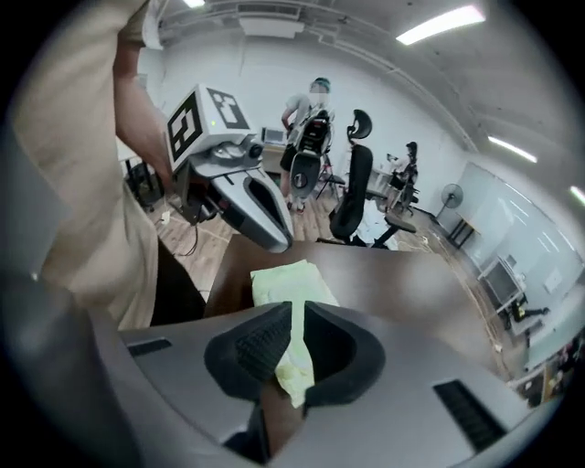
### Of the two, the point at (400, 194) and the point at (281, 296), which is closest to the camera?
Closer: the point at (281, 296)

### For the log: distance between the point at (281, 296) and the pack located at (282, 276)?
Roughly 0.03 meters.

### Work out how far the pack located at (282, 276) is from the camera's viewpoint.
Its depth is about 0.21 meters.

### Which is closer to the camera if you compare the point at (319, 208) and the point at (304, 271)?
That's the point at (304, 271).

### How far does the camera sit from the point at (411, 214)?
Close to 3.12 meters.

